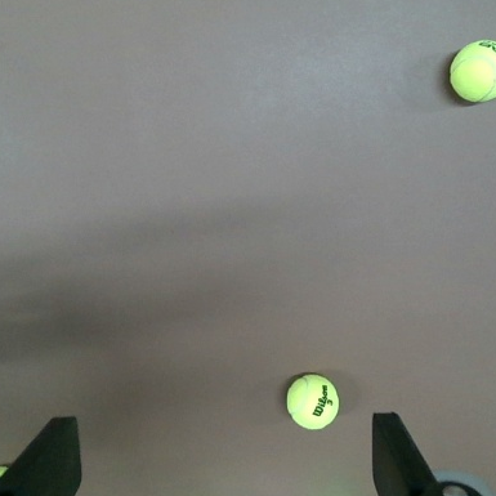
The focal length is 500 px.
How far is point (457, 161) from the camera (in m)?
0.619
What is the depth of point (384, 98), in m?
0.604
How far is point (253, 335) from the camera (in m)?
0.675
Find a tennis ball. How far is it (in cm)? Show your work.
Position in the image: (483, 63)
Opposite edges: (481, 40), (481, 101)
Size in the image = 101 − 40 = 61 px
True size ≈ 6.6 cm
Depth = focal length × true size / size in the image = 500 × 6.6 / 61 = 54.1 cm
